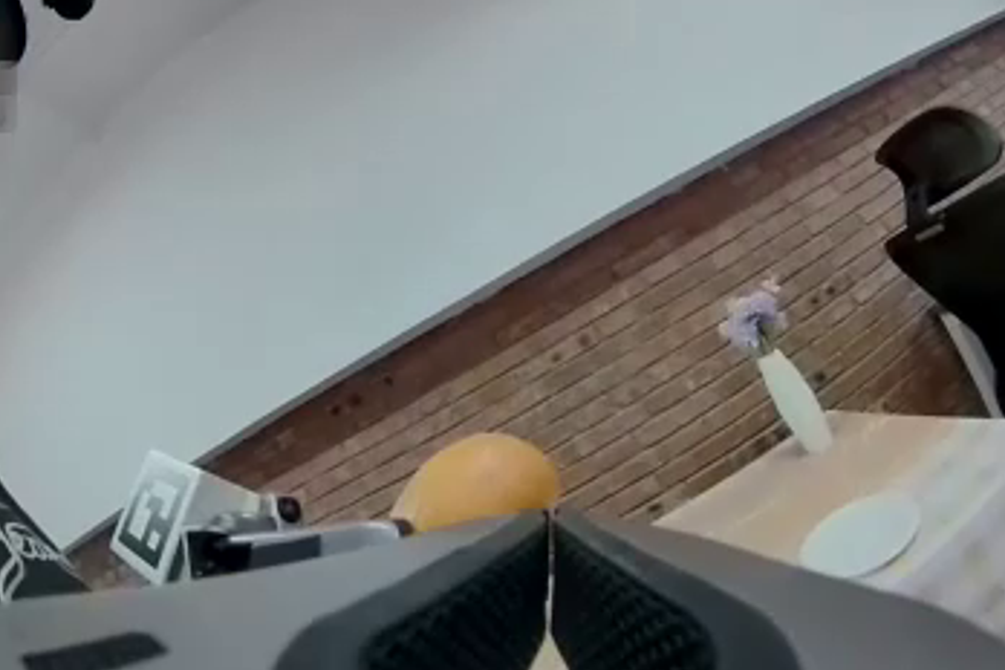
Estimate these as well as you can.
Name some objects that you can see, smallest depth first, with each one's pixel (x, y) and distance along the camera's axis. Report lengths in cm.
- orange round object: [483, 475], 18.9 cm
- white plate: [859, 538], 41.7 cm
- white vase: [789, 391], 76.2 cm
- purple flower: [752, 322], 78.6 cm

